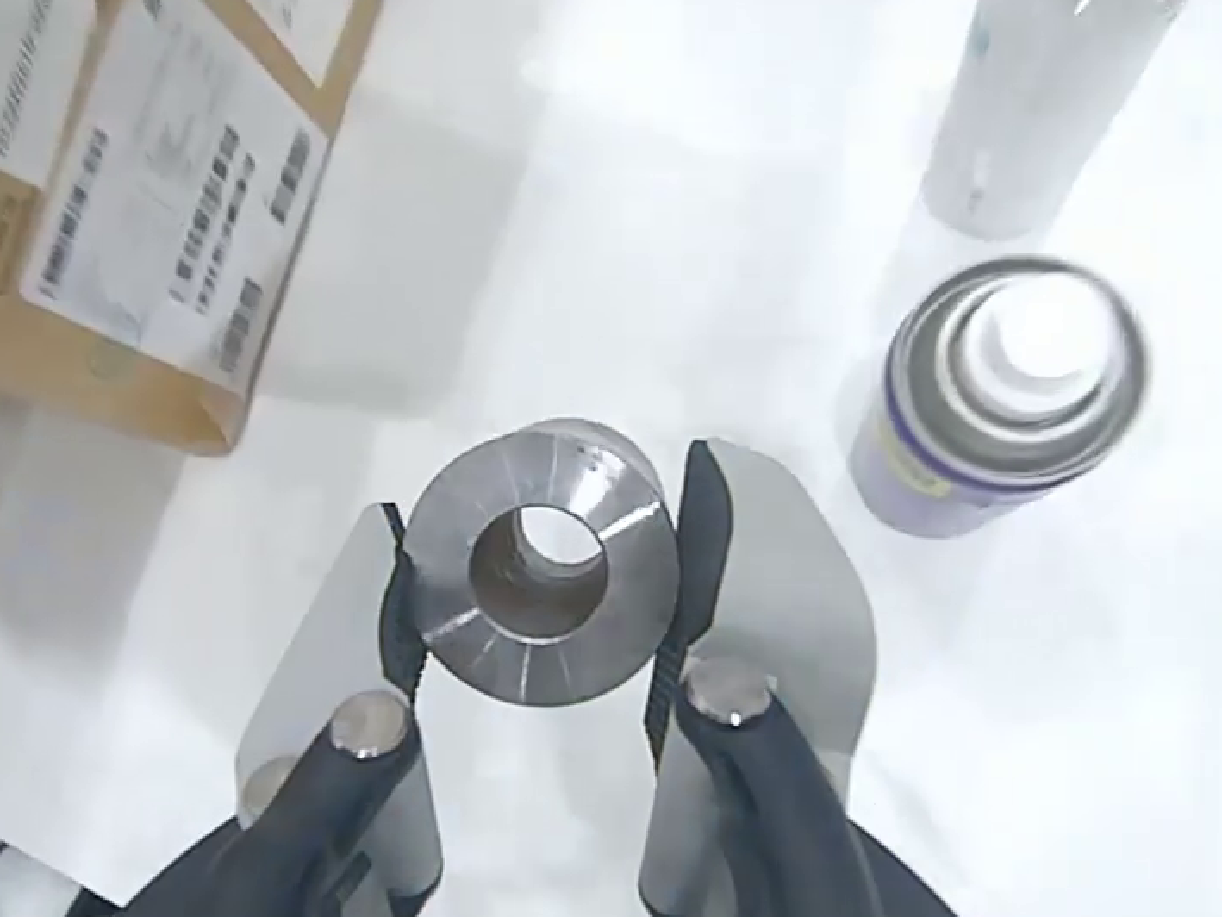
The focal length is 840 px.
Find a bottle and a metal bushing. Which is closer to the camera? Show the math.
Bottle: at (1069, 28), depth: about 15.4 cm
Metal bushing: at (598, 507), depth: about 11.2 cm
Comparison: 11.2 < 15.4
Closer to the camera: metal bushing
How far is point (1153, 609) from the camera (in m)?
0.22
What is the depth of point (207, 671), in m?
0.30
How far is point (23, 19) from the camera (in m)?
0.19
